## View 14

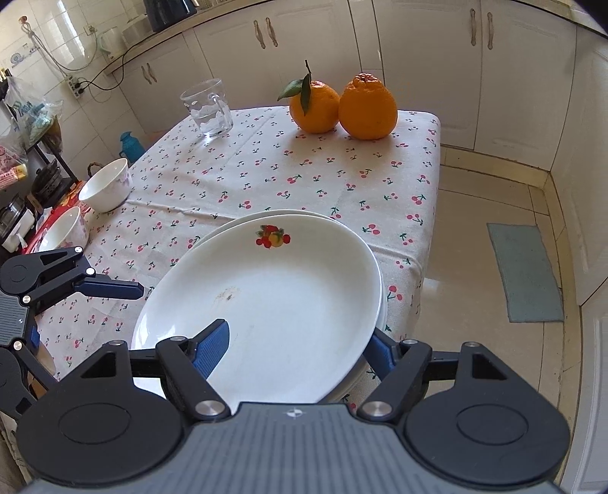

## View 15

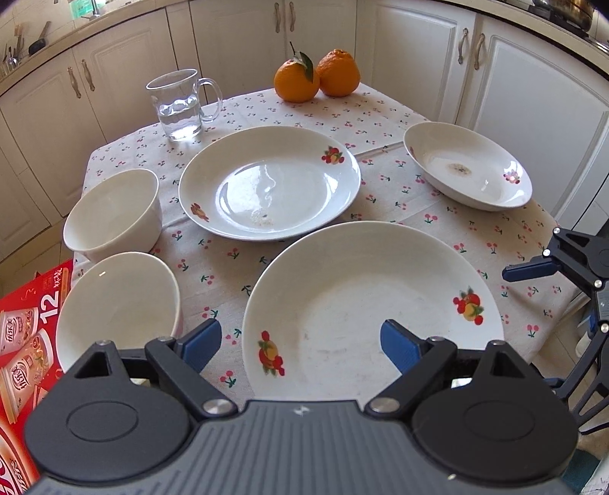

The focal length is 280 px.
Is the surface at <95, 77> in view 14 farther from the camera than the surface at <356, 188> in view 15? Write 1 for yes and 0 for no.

1

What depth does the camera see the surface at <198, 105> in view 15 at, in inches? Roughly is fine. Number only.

14

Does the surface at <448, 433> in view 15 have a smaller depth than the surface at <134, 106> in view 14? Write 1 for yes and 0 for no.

1

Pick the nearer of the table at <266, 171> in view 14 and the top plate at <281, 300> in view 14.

top plate

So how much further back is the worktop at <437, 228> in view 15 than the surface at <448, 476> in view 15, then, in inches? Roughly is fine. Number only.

9

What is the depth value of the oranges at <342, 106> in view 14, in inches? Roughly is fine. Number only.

13

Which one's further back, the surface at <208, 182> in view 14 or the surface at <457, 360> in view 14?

surface at <208, 182> in view 14

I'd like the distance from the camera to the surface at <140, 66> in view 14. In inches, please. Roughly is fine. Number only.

47

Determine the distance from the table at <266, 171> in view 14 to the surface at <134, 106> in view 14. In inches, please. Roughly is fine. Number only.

72

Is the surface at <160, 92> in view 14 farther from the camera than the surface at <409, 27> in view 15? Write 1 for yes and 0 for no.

1

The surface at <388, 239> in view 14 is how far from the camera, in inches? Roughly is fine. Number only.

10

